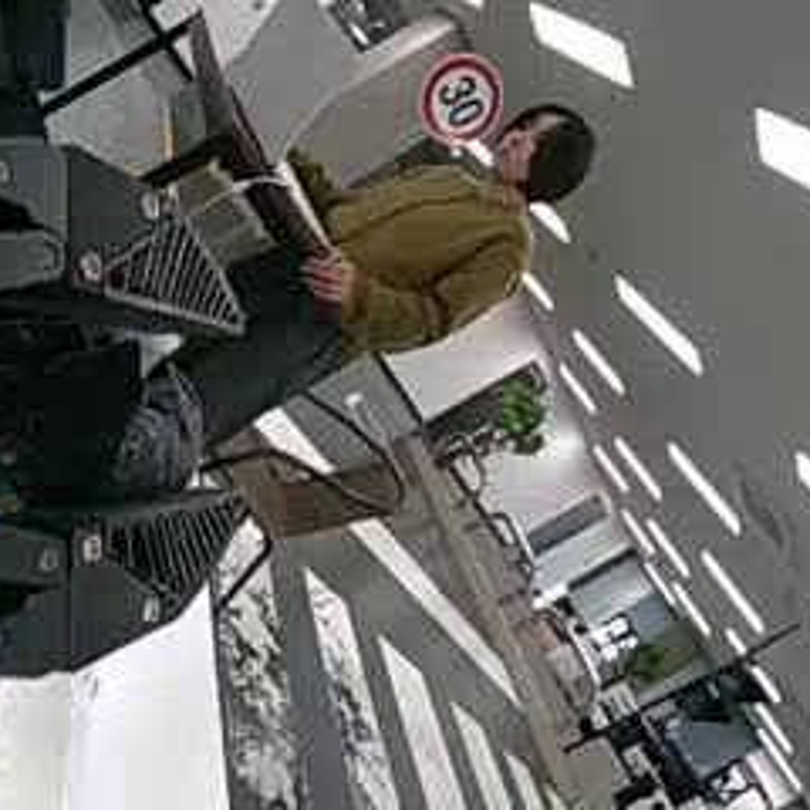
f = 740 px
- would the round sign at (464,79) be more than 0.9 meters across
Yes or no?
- No
